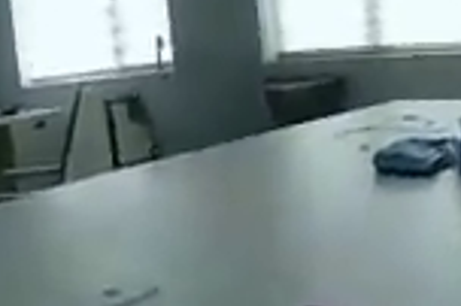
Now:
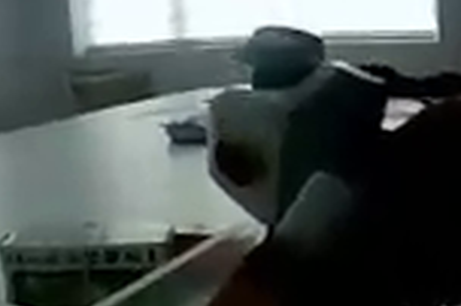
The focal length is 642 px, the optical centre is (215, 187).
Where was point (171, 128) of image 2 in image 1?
[377, 156]
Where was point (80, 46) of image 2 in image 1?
[271, 52]
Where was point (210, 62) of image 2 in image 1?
[408, 71]
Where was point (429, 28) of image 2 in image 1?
out of view
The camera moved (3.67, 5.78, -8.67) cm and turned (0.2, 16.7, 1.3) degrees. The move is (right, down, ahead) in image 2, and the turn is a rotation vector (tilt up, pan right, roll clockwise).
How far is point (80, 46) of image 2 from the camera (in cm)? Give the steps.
Same point in image 1: (271, 52)
Lens distortion: small
Without the rotation = (271, 52) rotated by (-0.2, -16.7, -1.3) degrees = (79, 53)
Disparity in y = 53 - 46 = 7 px, too small to triangulate
Estimated depth ≈ 303.3 cm
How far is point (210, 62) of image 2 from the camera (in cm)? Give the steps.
Same point in image 1: (408, 71)
Lens distortion: too large to triangulate
Estimated depth ≈ 271.5 cm
